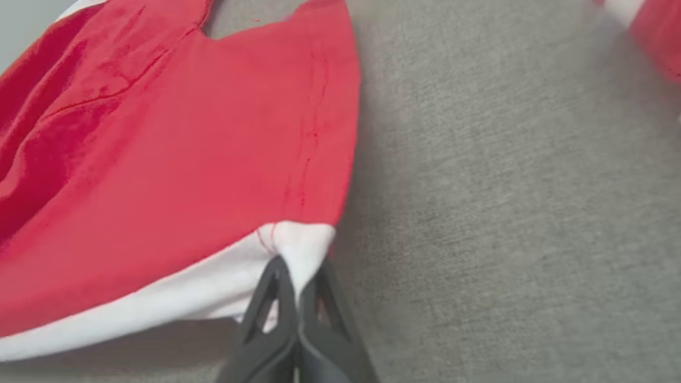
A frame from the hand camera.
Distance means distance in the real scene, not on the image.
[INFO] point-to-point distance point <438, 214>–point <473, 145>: 25 millimetres
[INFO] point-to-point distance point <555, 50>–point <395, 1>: 83 millimetres
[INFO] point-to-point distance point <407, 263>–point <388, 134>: 52 millimetres
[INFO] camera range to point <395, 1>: 218 millimetres
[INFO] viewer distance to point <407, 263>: 145 millimetres
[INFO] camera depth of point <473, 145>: 156 millimetres
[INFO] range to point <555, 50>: 158 millimetres
